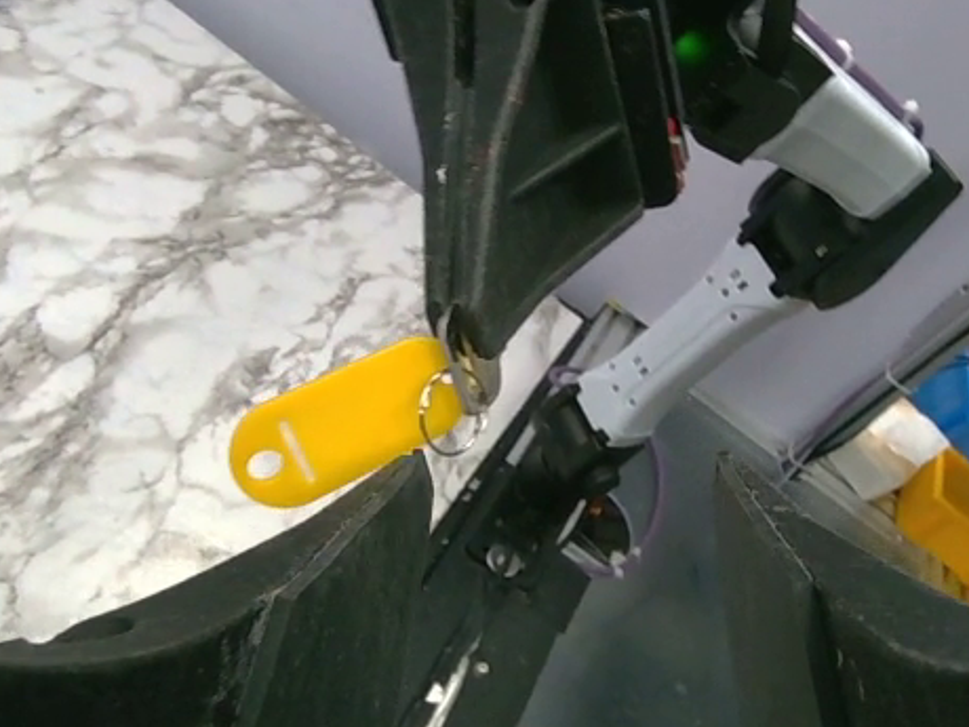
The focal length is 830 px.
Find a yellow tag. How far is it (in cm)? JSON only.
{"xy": [344, 424], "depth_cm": 15.5}
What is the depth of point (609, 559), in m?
0.785
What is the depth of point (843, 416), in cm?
95.3
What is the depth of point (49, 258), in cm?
67.3
